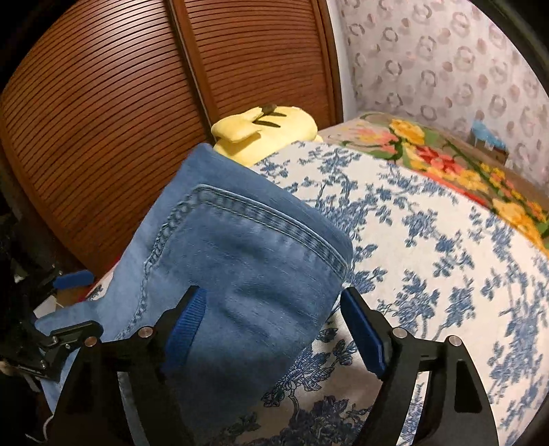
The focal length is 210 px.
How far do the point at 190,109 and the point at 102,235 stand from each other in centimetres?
51.4

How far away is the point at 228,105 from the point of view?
2.076 feet

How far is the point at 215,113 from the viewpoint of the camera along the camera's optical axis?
61.9 centimetres

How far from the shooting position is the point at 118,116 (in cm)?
42.5

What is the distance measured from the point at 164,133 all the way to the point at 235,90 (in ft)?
0.940

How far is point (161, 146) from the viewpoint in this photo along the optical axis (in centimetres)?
58.2

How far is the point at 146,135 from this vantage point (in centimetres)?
52.6

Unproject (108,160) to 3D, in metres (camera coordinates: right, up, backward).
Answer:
(-0.488, 0.212, -0.464)

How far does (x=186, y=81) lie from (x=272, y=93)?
35.3 cm

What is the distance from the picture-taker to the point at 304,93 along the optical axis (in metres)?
0.852

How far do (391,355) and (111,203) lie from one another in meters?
0.737

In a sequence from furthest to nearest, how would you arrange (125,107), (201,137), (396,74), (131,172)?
(396,74) > (201,137) > (131,172) > (125,107)

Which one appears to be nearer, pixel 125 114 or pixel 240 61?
pixel 125 114

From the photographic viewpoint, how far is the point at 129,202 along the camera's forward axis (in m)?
0.575

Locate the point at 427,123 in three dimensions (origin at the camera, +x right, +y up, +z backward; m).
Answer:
(1.197, 0.846, -1.179)

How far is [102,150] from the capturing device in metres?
0.436

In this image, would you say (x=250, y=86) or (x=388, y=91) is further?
(x=388, y=91)

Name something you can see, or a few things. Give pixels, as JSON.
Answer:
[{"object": "blue-flowered white bedspread", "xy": [429, 246]}]
